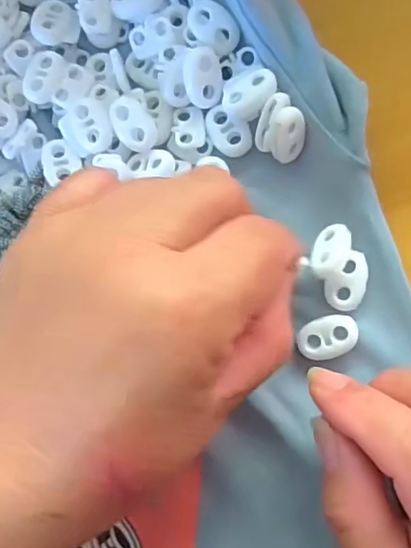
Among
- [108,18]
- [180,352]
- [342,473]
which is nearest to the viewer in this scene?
[180,352]

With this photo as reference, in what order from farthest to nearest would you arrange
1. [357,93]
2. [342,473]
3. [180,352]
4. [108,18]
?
[108,18] > [357,93] > [342,473] > [180,352]

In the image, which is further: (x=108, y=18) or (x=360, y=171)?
(x=108, y=18)

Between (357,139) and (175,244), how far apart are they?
0.091 metres

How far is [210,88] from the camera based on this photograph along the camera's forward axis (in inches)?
8.39

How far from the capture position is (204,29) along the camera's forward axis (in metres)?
0.214

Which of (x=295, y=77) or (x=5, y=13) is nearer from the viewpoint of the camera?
(x=295, y=77)

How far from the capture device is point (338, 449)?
164 millimetres

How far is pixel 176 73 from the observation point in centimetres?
21.2

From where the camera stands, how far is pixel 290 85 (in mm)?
202

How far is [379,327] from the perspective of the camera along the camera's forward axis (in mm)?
197

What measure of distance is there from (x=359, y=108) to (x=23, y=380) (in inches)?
5.69

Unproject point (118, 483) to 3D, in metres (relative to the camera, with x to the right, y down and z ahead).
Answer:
(-0.022, 0.053, 0.136)

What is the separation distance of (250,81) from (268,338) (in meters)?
0.102

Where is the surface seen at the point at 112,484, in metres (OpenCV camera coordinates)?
(-0.023, 0.052, 0.135)

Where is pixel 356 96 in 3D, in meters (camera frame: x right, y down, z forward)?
(0.054, -0.064, 0.194)

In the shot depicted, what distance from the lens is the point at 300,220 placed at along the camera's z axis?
210 millimetres

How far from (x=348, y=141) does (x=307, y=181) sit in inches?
0.84

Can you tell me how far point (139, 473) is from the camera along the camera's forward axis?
0.139 metres

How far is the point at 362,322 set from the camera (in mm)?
198

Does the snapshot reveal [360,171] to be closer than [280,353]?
No

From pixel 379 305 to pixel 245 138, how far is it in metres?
0.082

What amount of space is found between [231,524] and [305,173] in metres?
0.136
